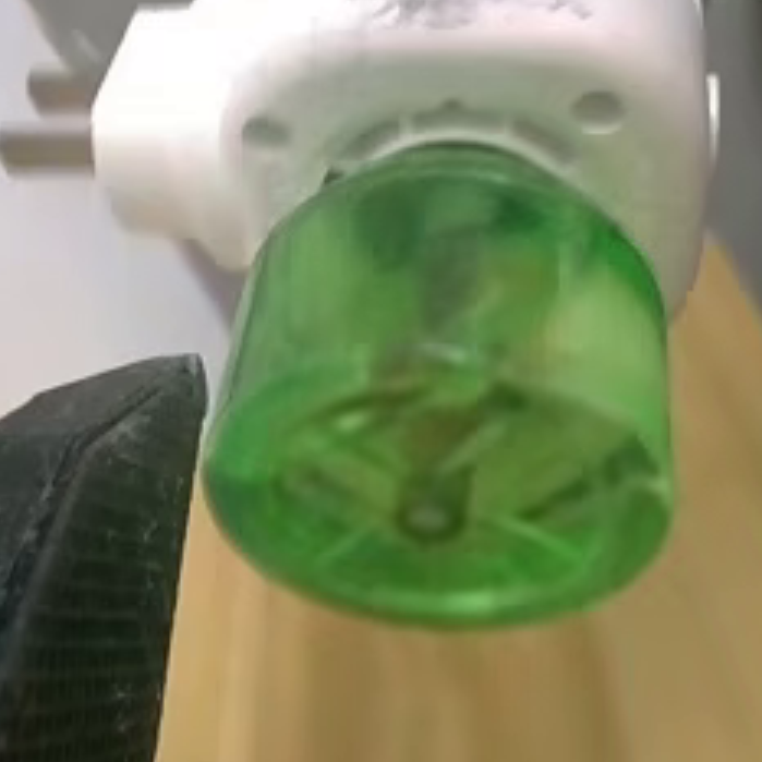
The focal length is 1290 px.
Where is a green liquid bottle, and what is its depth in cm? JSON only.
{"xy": [436, 439], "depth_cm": 9.9}
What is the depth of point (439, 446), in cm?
10.0
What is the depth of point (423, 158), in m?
0.114
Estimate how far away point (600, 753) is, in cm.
37.7
